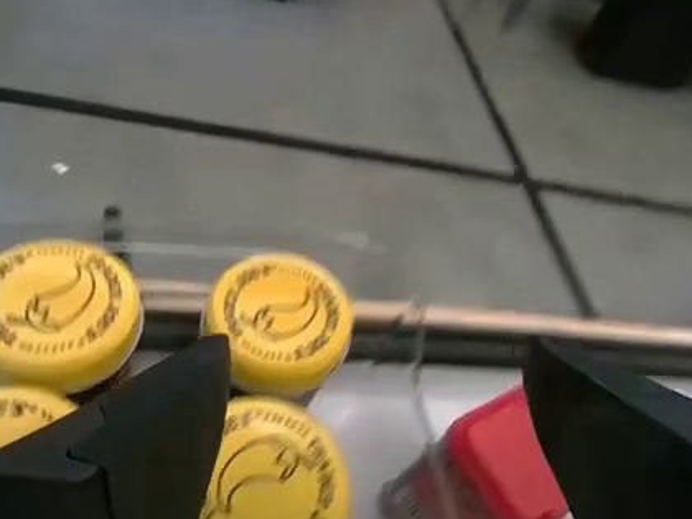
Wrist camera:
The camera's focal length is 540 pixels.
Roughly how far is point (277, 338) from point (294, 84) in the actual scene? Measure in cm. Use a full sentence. Measured in 3D, the distance from point (277, 338) to point (294, 84) is 205 cm.
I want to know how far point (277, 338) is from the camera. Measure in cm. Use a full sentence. By my estimate, point (277, 338) is 17 cm from the camera.
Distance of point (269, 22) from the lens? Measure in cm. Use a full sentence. Looking through the camera, point (269, 22) is about 235 cm away.
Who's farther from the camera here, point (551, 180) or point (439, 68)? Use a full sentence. Of the two, point (551, 180) and point (439, 68), the farther is point (439, 68).
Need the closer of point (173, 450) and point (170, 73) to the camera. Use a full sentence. The nearer to the camera, of point (173, 450) and point (170, 73), is point (173, 450).
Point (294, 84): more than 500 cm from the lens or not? no
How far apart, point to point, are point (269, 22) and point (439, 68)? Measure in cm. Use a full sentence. A string stretched from point (269, 22) to point (439, 68) would measure 81 cm.
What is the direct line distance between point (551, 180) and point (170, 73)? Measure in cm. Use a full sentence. Point (170, 73) lies at a distance from point (551, 180) of about 153 cm.
